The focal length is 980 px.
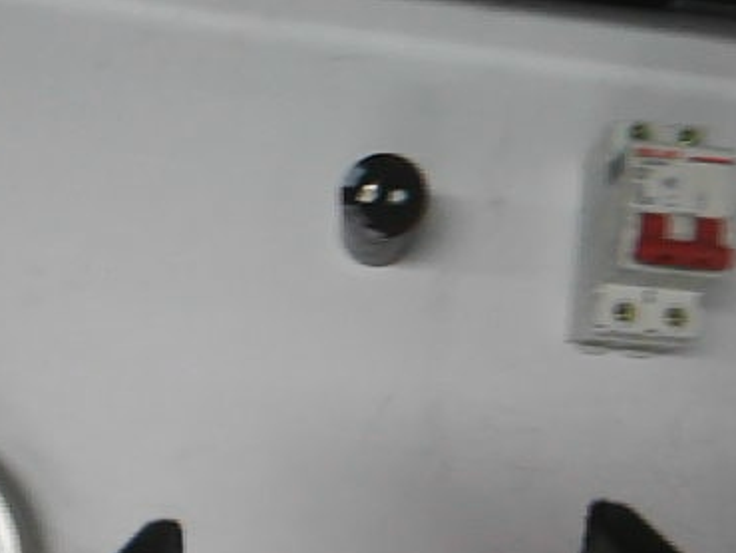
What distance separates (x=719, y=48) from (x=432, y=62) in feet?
0.382

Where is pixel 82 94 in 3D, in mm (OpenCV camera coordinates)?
(-110, -70, 383)

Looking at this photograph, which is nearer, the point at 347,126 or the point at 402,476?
the point at 402,476

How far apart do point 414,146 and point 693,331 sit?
0.127 meters

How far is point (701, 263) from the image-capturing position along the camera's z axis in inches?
12.28

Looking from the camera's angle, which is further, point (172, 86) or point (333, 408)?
point (172, 86)

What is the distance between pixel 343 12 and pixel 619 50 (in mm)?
112

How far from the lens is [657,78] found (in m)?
0.397

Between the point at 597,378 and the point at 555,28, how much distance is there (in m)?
0.141

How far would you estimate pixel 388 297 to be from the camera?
1.221 feet

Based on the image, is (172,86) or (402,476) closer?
(402,476)

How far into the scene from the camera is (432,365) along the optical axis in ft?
1.206

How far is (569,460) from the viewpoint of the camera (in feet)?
1.190

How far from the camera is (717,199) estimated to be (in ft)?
1.040

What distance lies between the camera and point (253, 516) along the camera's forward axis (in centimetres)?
35.2

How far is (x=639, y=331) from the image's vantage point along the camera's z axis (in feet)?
1.094

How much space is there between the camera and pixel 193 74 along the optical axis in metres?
0.387

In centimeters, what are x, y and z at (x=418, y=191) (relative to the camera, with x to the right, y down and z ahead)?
(1.7, -2.8, 33.2)

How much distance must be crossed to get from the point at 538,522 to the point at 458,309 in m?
0.084

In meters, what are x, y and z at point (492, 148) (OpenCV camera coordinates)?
(0.049, -0.050, 0.387)

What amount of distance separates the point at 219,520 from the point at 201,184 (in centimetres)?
12.7
